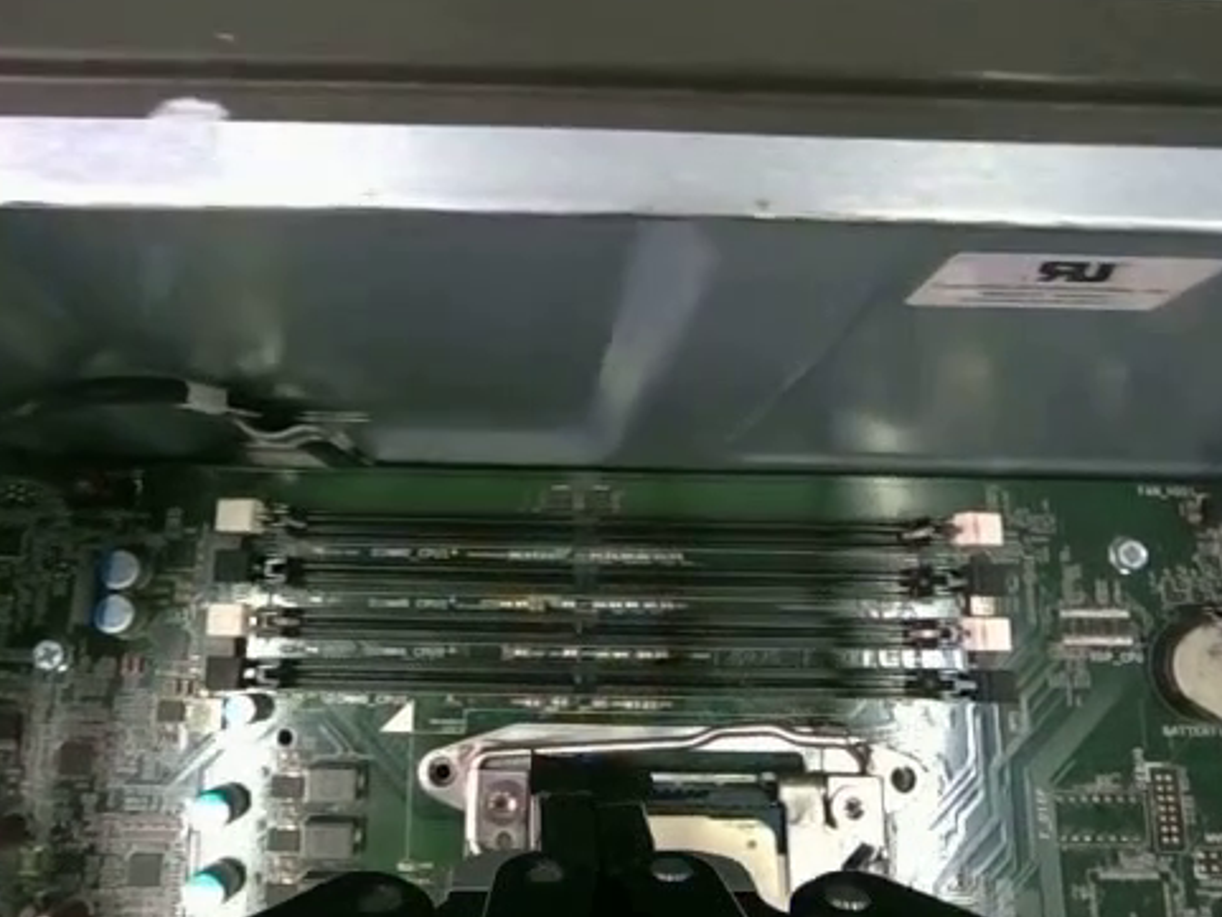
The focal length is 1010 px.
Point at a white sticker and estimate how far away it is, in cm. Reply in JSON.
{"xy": [979, 278], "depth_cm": 11.4}
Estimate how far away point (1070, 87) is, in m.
0.074
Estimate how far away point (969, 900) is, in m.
0.202
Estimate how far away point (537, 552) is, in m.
0.215
